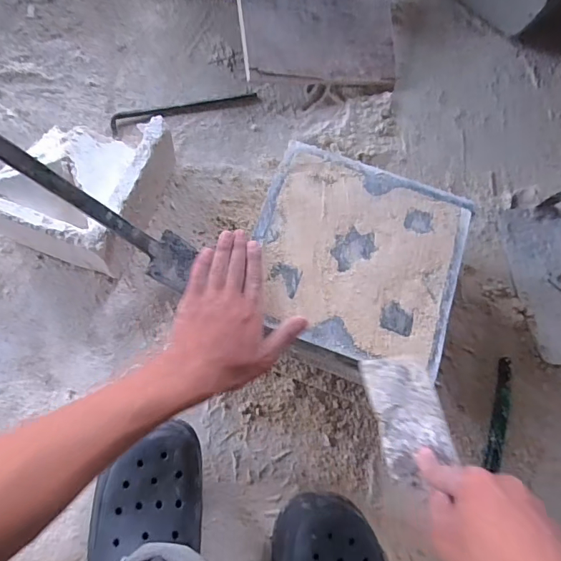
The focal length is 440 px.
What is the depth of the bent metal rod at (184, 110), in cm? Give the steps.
Edge pixels: (110, 127), (254, 92)
Physical size ≈ 22.9 cm
Size in pixels = √((254 - 110)² + (127 - 92)²) = 148 px
Distance = focal length · physical size / size in pixels = 440 · 22.9 / 148 = 68.1 cm
